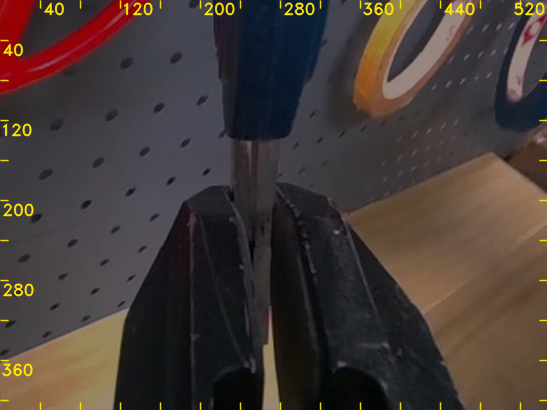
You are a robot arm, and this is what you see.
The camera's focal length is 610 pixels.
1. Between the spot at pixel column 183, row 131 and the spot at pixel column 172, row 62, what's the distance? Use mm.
About 46 mm, straight-line.
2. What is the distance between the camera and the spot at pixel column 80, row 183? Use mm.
Around 258 mm.
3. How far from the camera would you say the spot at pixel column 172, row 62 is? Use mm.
It's 249 mm away.
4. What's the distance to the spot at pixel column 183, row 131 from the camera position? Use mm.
Roughly 289 mm from the viewpoint.
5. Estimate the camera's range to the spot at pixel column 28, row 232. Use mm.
Somewhere near 254 mm.
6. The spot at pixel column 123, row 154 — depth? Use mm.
Maybe 267 mm.
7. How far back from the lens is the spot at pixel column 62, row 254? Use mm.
Estimated at 282 mm.
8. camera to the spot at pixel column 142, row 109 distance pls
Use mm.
It's about 256 mm away.
